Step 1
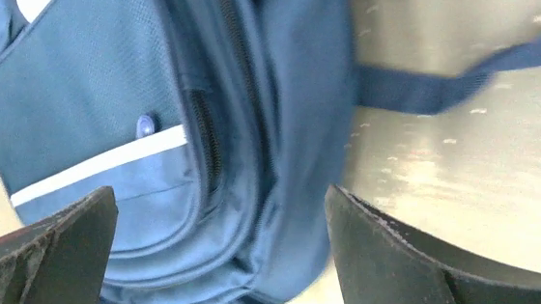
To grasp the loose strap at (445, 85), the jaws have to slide right.
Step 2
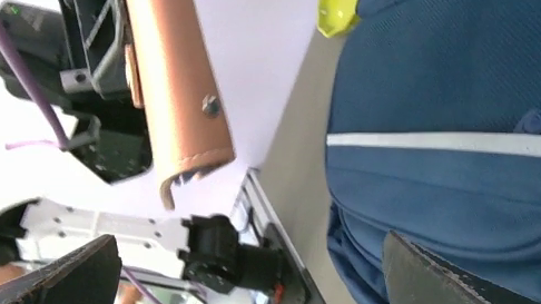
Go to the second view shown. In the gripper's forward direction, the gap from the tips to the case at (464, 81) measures twelve centimetres.
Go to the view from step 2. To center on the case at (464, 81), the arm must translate right.
